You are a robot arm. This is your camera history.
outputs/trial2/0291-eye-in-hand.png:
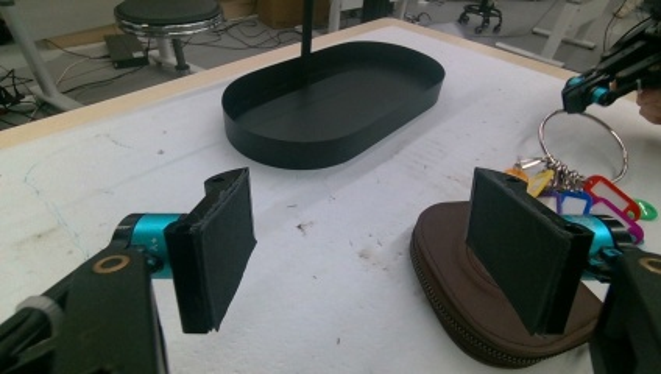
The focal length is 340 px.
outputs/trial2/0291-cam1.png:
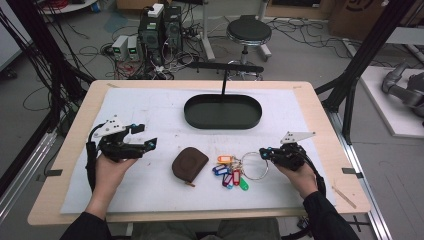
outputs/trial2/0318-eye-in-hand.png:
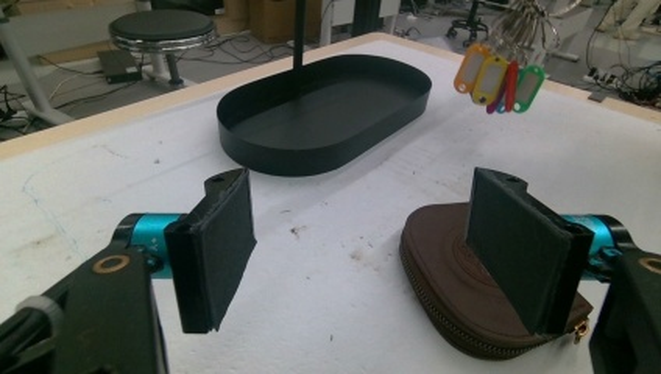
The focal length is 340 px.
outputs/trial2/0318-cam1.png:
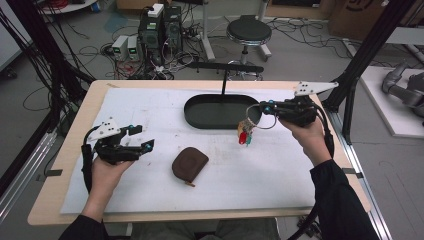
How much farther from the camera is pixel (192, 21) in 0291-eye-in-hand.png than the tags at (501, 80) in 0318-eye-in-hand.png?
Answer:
671 millimeters
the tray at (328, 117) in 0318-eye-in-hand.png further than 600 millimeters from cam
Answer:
No
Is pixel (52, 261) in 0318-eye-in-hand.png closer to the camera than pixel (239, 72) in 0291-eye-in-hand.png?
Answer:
Yes
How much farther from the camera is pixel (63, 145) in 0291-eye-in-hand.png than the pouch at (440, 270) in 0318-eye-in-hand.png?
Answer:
98 millimeters
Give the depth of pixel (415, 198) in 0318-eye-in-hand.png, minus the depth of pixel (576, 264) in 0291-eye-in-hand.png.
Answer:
230 millimeters
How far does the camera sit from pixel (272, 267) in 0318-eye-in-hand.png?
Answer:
~233 millimeters
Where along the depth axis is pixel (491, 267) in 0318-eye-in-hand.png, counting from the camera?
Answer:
~96 millimeters
